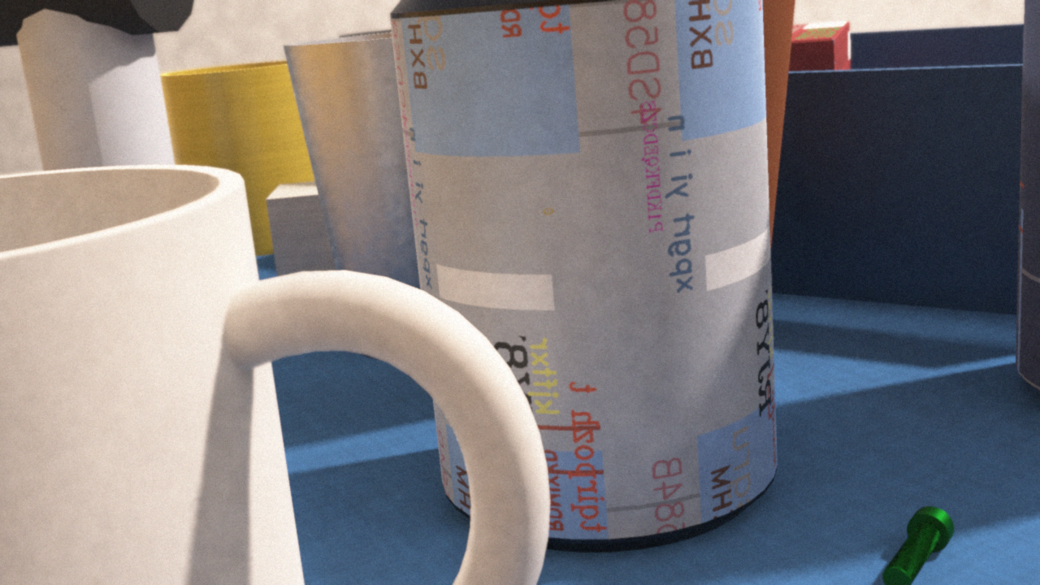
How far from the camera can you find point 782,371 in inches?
12.50

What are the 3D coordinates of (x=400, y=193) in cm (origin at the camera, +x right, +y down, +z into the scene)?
(-3.5, -2.9, 33.7)

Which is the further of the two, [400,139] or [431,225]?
[400,139]

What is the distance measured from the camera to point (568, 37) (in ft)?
0.643

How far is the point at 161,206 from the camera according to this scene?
0.175 meters

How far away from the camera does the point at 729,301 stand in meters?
0.217

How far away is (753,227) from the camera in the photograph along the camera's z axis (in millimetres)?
220

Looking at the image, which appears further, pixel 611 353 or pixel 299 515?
pixel 299 515

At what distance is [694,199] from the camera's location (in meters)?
0.208

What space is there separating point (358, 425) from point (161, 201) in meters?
0.140

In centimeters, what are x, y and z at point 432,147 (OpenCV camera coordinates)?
(-1.6, -2.7, 21.5)

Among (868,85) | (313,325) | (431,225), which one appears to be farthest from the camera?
(868,85)

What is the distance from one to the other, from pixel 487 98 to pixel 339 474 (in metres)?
0.113

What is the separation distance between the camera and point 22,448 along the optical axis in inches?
4.63

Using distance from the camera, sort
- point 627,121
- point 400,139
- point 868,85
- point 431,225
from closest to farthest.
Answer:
point 627,121, point 431,225, point 400,139, point 868,85

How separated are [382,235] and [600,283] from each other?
0.484ft

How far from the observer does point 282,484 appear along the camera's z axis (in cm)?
15.5

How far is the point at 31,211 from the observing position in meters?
0.181

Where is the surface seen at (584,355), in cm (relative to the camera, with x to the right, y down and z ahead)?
(1.2, 1.2, 21.1)

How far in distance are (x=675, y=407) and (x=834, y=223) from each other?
18.2 cm

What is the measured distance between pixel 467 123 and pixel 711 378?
0.218 feet

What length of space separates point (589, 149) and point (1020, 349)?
14.3 cm

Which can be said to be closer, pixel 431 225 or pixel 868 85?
pixel 431 225
